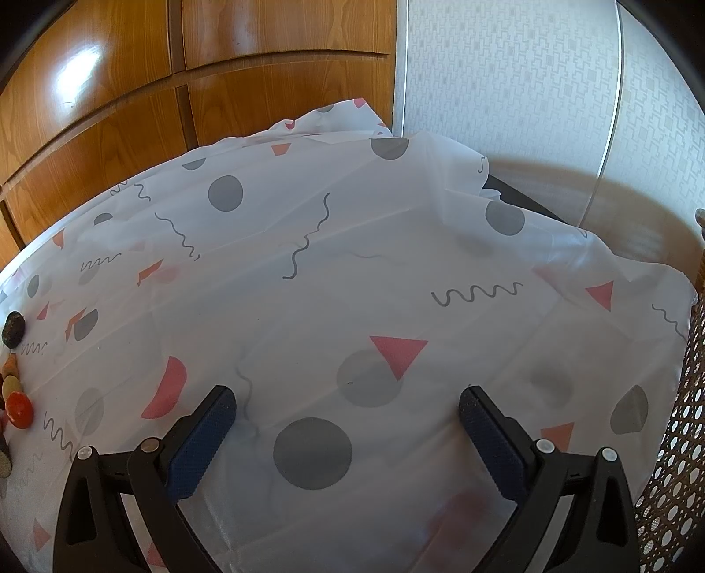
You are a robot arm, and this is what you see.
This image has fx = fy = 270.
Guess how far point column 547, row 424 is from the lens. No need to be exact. Roughly 4 inches
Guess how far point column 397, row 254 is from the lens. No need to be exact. Roughly 7 inches
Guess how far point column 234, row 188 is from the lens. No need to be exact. Roughly 7 inches
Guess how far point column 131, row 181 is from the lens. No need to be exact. Roughly 11 inches
